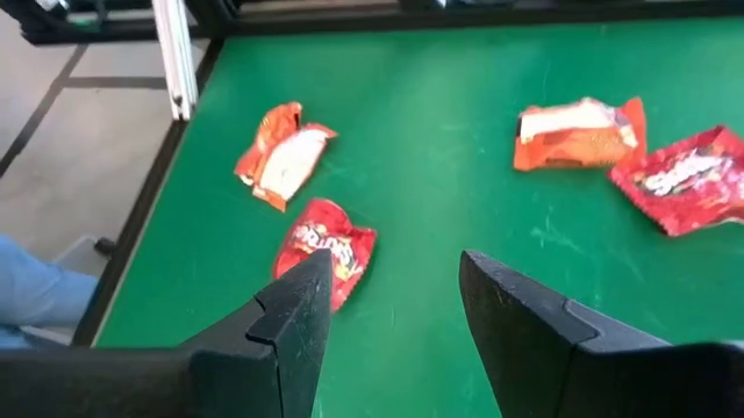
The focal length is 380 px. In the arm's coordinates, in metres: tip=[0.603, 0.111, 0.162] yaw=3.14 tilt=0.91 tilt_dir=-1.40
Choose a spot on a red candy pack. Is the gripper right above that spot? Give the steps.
Red candy pack: pixel (682, 184)
Where the gripper would land: (438, 354)
Gap right in the image ~ 0.164 m
Gap up in the image ~ 0.093 m
Image right, in the arm's axes = (cos(yaw), sin(yaw)) = (cos(3.14), sin(3.14)) = (-1.000, 0.002)
Image up, in the arm's axes = (-sin(yaw), cos(yaw)) = (-0.002, -1.000)
Move = gap right * image right + gap up * image up = 0.164 * (-1.000, 0.002) + 0.093 * (-0.002, -1.000) = (-0.164, -0.093) m
New position = tip + move = (0.603, 0.111) + (-0.164, -0.093) = (0.439, 0.018) m
Distance to move = sqrt((-0.164)**2 + (-0.093)**2) = 0.189 m
Lined up (within 0.02 m)? 0.189 >= 0.02, so no
